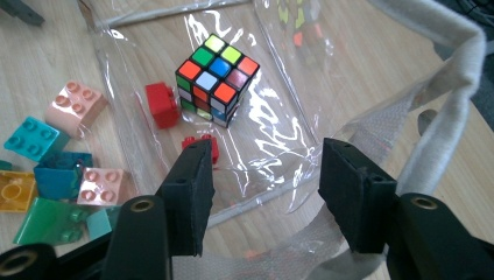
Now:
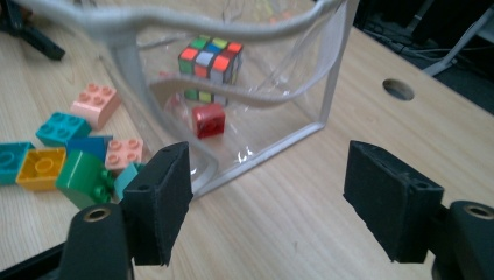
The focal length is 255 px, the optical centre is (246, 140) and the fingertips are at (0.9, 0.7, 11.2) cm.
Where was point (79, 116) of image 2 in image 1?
[55, 125]
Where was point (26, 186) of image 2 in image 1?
out of view
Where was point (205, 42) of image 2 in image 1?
[211, 57]
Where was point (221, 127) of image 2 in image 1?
[215, 160]
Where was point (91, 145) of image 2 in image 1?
[60, 178]
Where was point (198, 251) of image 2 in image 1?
out of view
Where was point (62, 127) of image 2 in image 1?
[34, 142]
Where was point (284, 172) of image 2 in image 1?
[270, 222]
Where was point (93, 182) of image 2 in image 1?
[60, 228]
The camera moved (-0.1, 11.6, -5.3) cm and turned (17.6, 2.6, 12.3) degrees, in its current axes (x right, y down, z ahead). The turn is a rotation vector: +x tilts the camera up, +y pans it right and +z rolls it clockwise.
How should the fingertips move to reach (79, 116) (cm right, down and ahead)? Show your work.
In image 1: (55, 125)
Lens distortion: small
Corrected for the turn = (55, 125) rotated by (-17.6, -2.6, -12.3) degrees = (35, 252)
Disparity in y = 252 − 116 = 136 px
Pixels from centre = 252 − 140 = 112 px
Depth = (focal length × move down − pixels from centre × move ahead) ÷ disparity = (255 × 11.6 − 112 × (-5.3)) ÷ 136 = (2958 − (-593.6)) ÷ 136 = 3551.6 ÷ 136 = 26.1 cm
Right of the camera ≈ -17.3 cm
Down from the camera ≈ -2.5 cm
From the fingertips = (right, down, depth) − fingertips = (-17.3, -2.5, 26.1) − (0.9, 0.7, 11.2) = (-18.2, -3.2, 14.9) cm
Between the fingers? no
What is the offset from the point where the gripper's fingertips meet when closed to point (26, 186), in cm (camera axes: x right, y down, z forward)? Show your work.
In image 1: out of view, so can't triangulate
Estimated depth ≈ 21.1 cm
Right of the camera ≈ -18.5 cm
Down from the camera ≈ 3.8 cm
From the fingertips = (right, down, depth) − fingertips = (-18.5, 3.8, 21.1) − (0.9, 0.7, 11.2) = (-19.4, 3.1, 9.9) cm
Between the fingers? no
